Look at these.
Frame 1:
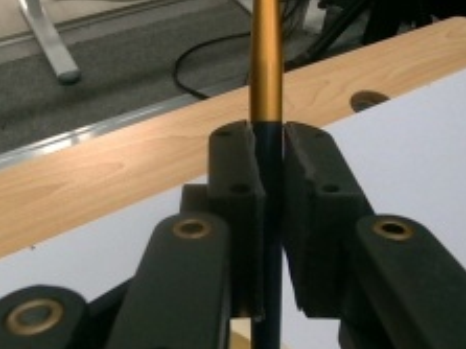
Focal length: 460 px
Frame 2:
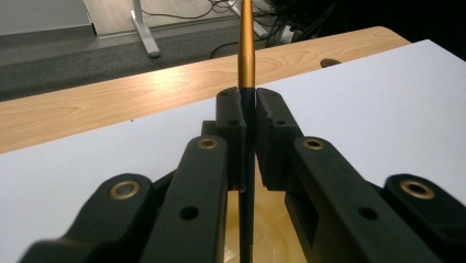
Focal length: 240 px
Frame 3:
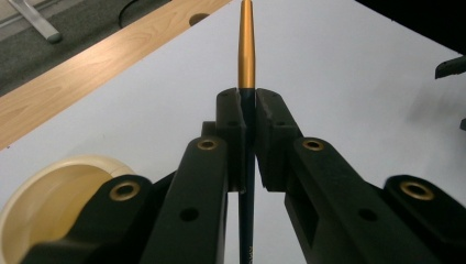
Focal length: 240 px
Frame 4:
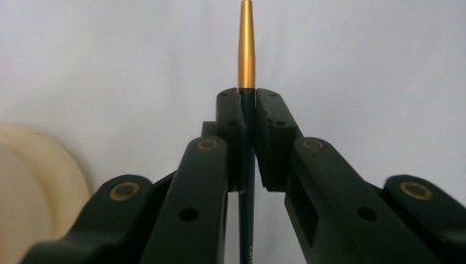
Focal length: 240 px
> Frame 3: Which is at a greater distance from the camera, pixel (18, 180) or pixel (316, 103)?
Pixel (316, 103).
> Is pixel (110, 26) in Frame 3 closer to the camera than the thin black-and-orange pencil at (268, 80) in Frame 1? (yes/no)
No.
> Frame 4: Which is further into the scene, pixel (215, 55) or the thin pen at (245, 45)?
Pixel (215, 55).
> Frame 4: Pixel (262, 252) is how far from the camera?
15.2 cm.
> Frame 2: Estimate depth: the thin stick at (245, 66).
10.8 cm.
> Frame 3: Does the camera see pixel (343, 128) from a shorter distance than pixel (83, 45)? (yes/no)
Yes.
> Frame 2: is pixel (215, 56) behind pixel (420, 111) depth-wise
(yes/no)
Yes.
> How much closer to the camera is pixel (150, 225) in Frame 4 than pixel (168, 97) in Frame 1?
145.3 cm.
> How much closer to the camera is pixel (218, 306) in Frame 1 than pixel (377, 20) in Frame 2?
115.7 cm.
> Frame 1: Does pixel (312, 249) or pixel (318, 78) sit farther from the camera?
Pixel (318, 78).
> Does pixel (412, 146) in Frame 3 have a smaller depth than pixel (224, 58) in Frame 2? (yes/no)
Yes.
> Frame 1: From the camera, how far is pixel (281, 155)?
11.1 cm.
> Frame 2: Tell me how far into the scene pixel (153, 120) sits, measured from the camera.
26.9 cm.
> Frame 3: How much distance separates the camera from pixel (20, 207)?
16.9 cm.
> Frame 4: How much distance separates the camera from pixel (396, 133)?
15.3 cm.
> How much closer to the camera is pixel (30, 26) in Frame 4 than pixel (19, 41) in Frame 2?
123.0 cm.
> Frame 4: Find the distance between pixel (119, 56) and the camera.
15.0 cm.
